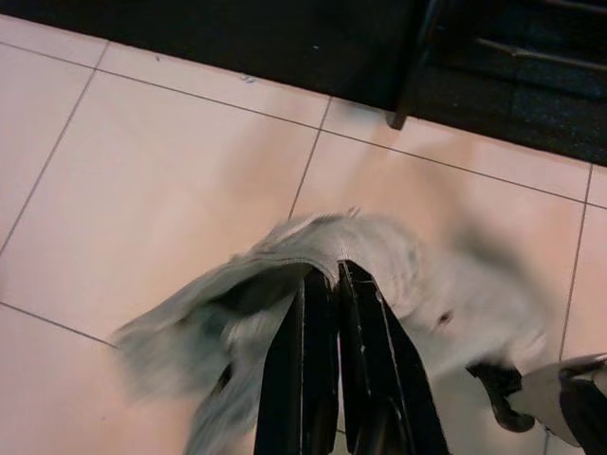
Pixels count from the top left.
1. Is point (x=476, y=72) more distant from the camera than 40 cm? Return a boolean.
True
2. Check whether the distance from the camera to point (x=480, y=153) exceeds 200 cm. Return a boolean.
False
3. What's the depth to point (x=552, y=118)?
75.7 cm.
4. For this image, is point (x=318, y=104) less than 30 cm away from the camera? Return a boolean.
False
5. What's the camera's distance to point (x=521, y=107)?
76.7 cm.
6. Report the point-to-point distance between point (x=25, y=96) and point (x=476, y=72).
97.4 cm.
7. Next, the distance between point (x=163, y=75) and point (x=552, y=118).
81.4 cm.
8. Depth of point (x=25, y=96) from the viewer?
84.0 cm.
